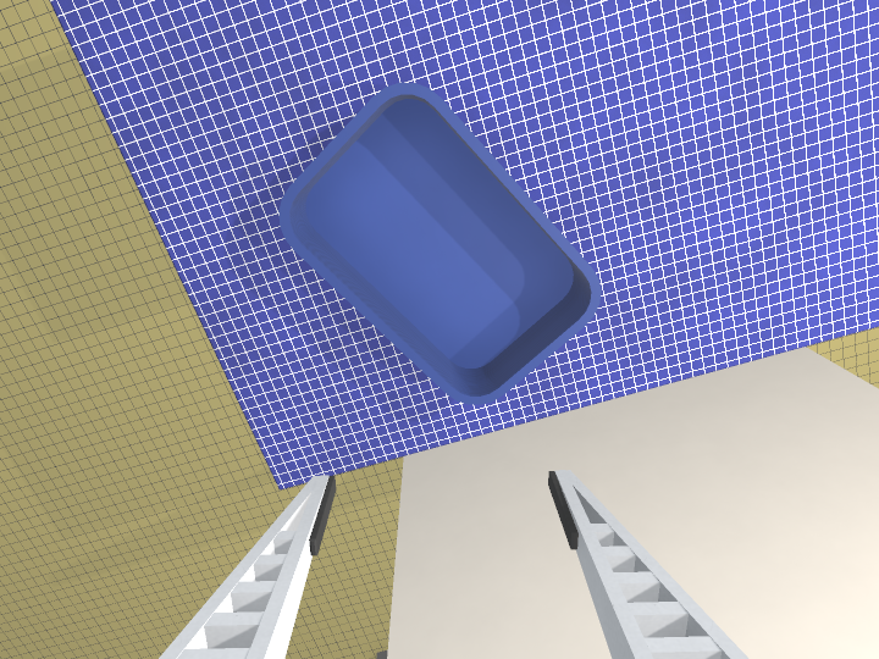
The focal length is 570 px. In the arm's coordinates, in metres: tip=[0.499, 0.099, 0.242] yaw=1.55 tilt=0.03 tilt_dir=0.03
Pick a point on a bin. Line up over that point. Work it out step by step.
Bin: pixel (438, 245)
Going straight down, the gripper lands at: (433, 237)
Gap right in the picture ≈ 0.003 m
Gap up in the picture ≈ -0.007 m
Picture right, in the arm's axes = (cos(yaw), sin(yaw)) = (cos(1.55), sin(1.55)) = (0.021, 1.000)
Picture up, in the arm's axes = (-sin(yaw), cos(yaw)) = (-1.000, 0.021)
Move = gap right * picture right + gap up * picture up = 0.003 * (0.021, 1.000) + (-0.007) * (-1.000, 0.021) = (0.007, 0.003) m
New position = tip + move = (0.499, 0.099) + (0.007, 0.003) = (0.506, 0.102) m
Distance to move = sqrt(0.007^2 + 0.003^2) = 0.008 m
Lined up to begin with (within 0.02 m)? 0.008 < 0.02, so yes
